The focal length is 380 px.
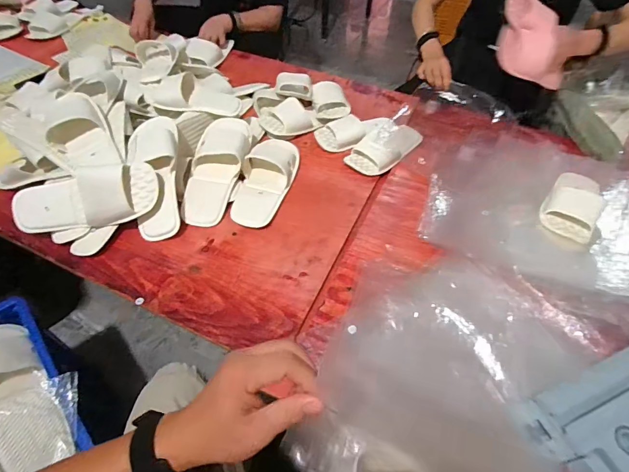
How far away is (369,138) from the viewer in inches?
37.07

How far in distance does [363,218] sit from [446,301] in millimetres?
255

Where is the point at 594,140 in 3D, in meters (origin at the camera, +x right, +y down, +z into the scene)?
(0.748, -0.257, 1.050)

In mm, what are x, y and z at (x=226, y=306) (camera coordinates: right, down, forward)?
(-163, 131, 697)

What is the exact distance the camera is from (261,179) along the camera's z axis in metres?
0.891

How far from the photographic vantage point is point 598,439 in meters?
0.535

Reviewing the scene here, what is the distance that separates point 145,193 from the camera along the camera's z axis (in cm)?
76.2

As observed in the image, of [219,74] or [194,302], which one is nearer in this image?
[194,302]

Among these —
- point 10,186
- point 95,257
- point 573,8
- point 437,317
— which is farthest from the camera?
point 573,8

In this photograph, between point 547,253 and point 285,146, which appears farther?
point 285,146

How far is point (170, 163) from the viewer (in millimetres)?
784

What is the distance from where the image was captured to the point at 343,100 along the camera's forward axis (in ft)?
3.445

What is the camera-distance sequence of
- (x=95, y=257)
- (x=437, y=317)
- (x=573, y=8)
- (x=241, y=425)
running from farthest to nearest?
(x=573, y=8) → (x=95, y=257) → (x=437, y=317) → (x=241, y=425)

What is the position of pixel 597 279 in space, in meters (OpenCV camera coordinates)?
(0.518, 0.080, 0.720)

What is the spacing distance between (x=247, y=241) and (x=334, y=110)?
47.9cm

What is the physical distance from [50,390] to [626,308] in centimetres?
105.5

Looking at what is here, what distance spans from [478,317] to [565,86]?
847 mm

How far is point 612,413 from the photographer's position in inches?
21.99

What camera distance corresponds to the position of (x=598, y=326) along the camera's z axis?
2.311ft

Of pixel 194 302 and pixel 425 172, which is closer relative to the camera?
pixel 194 302

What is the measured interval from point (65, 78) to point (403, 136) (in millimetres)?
895

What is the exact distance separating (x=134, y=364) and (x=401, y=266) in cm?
88.0

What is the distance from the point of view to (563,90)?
1.091 m
